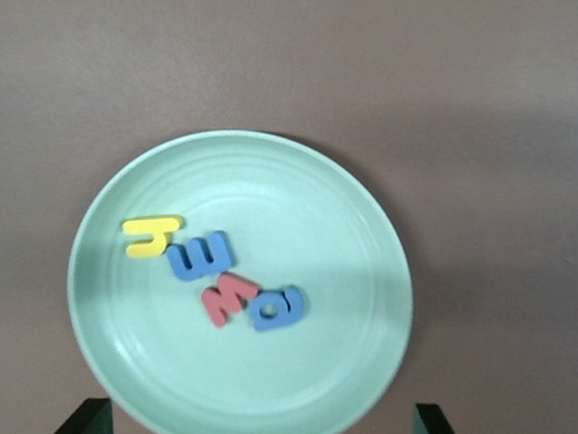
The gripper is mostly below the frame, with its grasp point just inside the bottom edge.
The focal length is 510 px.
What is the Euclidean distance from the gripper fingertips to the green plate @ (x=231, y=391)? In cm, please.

17.2

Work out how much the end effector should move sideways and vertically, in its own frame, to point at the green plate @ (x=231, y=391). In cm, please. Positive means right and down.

[-3.1, 5.2]

